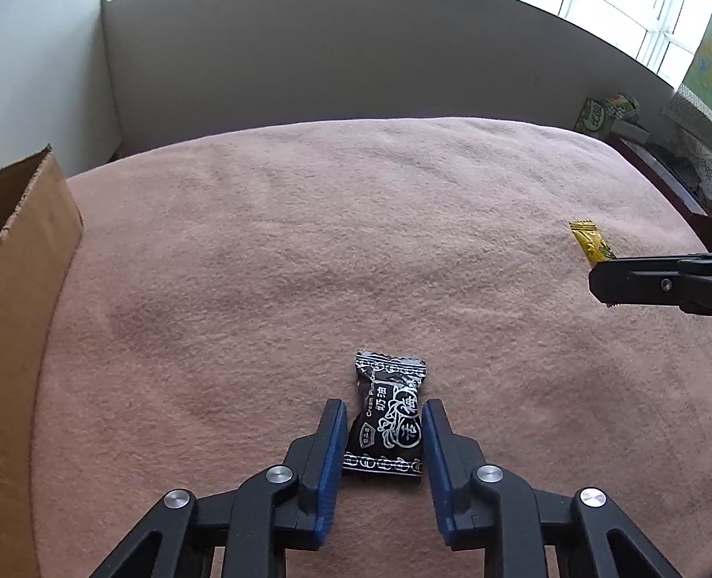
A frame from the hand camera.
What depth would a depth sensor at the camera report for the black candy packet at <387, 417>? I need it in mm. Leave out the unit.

111

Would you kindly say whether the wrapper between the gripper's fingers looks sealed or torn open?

It looks sealed.

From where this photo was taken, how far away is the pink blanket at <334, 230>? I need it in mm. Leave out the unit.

181

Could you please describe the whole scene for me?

A dark two-fingered gripper is positioned around a small black wrapped item with white markings, which rests on a pinkish, soft-looking cloth surface. On the right, a yellow wrapper is partly hidden by another dark mechanical arm, and the side of a cardboard box is visible on the left. Behind the surface are a plain grey backdrop and a bright window in the upper right corner.

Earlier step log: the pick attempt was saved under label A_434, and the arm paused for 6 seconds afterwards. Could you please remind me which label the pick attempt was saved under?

It was A_434.

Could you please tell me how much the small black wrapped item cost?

Sorry, the photo can't tell that.

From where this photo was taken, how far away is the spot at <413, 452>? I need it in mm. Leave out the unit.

106

